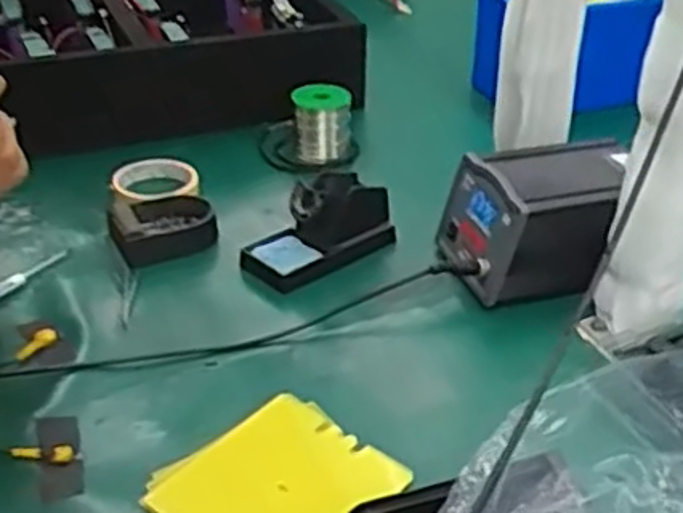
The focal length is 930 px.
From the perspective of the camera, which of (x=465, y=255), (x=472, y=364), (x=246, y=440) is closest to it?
(x=246, y=440)

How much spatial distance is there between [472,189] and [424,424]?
0.857 feet

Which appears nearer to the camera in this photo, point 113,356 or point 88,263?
point 113,356

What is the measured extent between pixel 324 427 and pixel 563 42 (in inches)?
17.06

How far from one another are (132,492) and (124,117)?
0.659 metres

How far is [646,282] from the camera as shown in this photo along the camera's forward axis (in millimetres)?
789

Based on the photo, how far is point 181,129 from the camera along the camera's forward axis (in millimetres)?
1205

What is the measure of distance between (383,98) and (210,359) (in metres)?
0.615

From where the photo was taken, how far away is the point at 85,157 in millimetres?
1062

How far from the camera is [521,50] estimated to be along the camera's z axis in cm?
88.2

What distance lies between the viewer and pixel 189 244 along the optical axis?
927mm

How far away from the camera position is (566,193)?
32.53 inches

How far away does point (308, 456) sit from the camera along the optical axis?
0.685 m

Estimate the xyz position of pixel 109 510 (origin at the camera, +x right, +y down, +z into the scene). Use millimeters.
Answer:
(-159, 175, 642)

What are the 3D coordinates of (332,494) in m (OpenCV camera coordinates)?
(-0.006, 0.169, 0.652)

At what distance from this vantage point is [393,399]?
743 millimetres

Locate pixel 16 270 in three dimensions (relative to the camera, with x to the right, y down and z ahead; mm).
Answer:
(-308, 14, 907)

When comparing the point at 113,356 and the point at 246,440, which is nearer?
the point at 246,440

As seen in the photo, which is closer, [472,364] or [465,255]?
[472,364]

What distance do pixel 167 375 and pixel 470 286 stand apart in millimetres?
284

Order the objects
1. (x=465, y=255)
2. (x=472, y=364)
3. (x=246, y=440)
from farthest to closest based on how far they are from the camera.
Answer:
1. (x=465, y=255)
2. (x=472, y=364)
3. (x=246, y=440)

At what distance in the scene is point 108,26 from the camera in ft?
3.716

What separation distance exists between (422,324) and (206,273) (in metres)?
0.216
